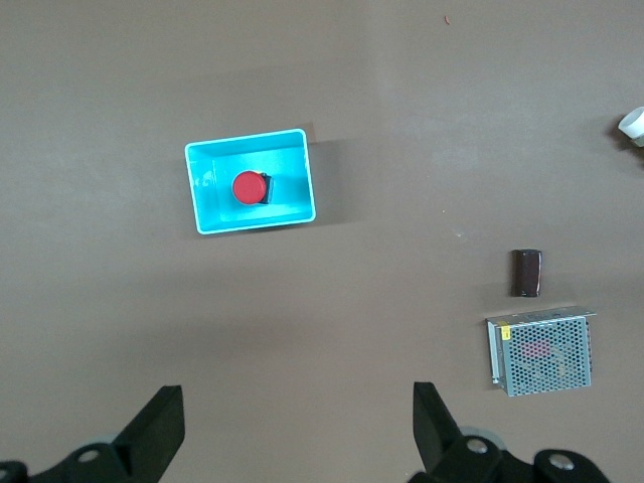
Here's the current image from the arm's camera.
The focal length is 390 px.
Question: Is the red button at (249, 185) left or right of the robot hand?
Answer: left

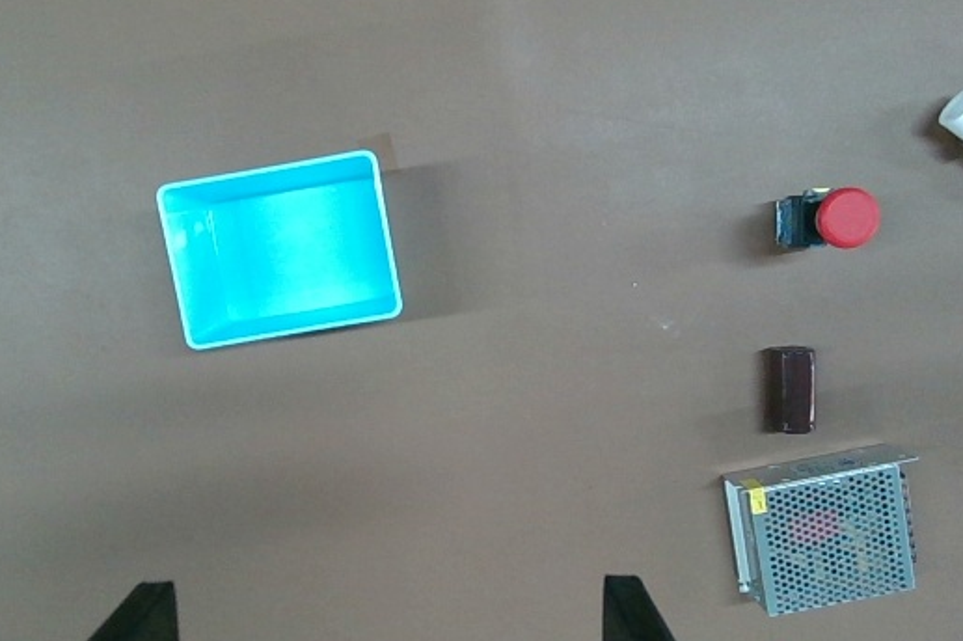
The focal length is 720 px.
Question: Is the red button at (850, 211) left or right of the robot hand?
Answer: right

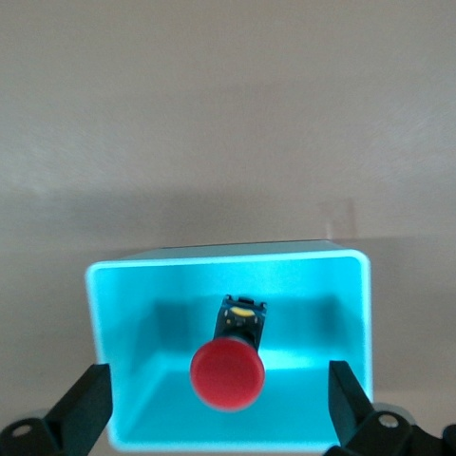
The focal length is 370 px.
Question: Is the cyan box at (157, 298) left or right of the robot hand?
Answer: left

